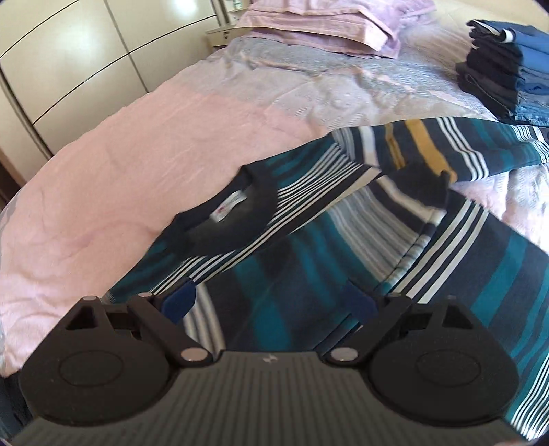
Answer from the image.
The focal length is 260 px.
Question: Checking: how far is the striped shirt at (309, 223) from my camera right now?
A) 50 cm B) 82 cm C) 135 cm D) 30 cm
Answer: D

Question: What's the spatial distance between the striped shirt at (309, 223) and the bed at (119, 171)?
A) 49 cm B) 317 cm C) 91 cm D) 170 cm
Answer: A

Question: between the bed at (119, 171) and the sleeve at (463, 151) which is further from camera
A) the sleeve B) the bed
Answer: B

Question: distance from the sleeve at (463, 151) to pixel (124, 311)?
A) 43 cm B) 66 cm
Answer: A

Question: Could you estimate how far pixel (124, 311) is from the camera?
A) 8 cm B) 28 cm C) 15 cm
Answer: A

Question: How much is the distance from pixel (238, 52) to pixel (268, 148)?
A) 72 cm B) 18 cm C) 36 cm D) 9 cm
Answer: A

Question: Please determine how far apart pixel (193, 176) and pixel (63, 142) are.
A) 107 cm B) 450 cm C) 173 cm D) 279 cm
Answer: C

